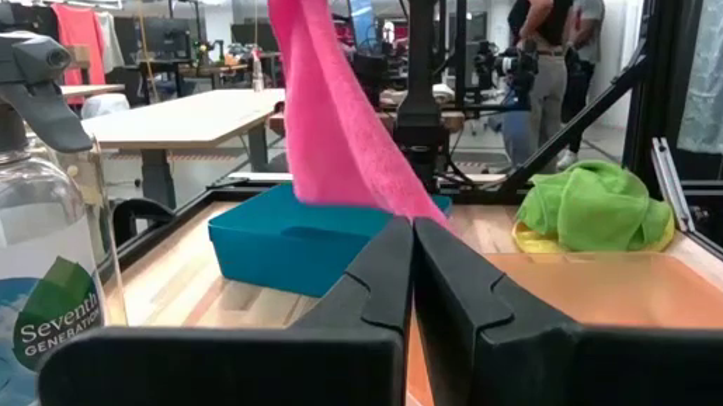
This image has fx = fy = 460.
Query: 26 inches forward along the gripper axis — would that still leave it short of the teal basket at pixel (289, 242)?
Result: nope
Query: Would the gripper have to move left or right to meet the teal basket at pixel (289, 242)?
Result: left
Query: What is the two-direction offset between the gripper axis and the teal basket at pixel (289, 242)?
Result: left: 3.8 inches; down: 7.1 inches
